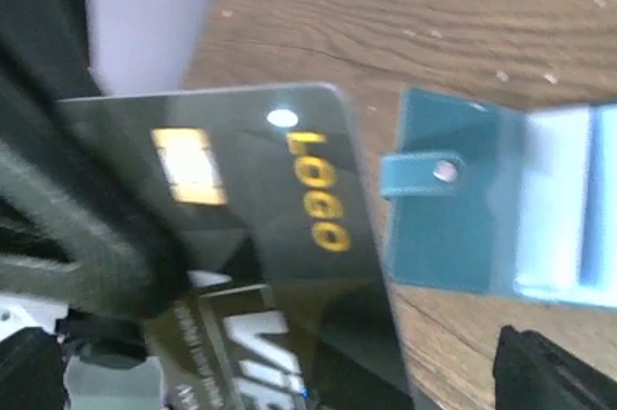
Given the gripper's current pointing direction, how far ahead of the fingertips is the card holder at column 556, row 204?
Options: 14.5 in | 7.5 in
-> 7.5 in
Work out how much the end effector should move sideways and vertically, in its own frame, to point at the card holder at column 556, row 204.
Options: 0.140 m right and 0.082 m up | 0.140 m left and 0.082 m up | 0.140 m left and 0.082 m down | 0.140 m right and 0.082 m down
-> 0.140 m right and 0.082 m down
